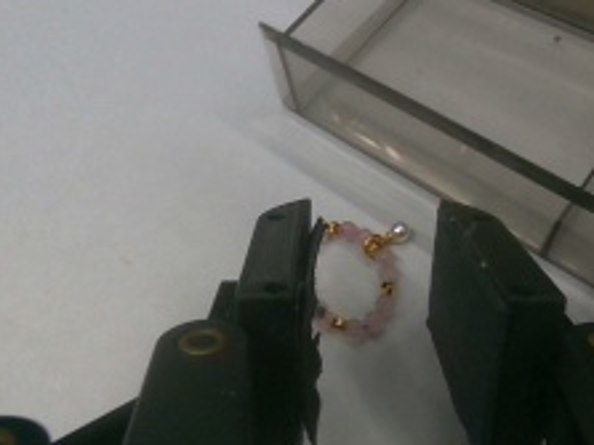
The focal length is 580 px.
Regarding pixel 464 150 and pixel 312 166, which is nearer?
pixel 464 150

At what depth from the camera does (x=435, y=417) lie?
4.57 inches

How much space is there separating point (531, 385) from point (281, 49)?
0.305 feet

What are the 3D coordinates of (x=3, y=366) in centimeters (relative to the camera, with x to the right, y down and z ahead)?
(-6.8, 3.3, 13.6)

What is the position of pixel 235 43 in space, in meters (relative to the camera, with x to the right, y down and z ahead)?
(-0.018, -0.054, 0.177)

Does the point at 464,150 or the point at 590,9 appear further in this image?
the point at 590,9

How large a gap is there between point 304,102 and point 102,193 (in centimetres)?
5.9

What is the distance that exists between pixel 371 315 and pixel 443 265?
0.04 m

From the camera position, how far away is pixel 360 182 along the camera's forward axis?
146 millimetres

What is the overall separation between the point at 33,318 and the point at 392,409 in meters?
0.09

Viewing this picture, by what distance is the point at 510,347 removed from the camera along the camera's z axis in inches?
2.76

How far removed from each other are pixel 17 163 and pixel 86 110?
0.03m

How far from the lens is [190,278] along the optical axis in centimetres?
14.0

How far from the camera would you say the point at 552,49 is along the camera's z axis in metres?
0.15

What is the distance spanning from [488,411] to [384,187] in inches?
3.06

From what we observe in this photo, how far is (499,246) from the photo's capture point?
7.9cm

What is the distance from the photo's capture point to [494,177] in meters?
0.12

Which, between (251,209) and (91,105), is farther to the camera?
(91,105)

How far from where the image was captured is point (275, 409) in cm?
7.3

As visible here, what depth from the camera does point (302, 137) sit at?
156 mm

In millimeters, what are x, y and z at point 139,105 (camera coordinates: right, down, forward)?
(-45, -34, 170)

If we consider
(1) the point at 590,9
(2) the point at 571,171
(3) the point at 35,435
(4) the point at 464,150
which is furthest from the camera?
(1) the point at 590,9

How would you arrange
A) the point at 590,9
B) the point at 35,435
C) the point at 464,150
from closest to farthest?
the point at 35,435, the point at 464,150, the point at 590,9
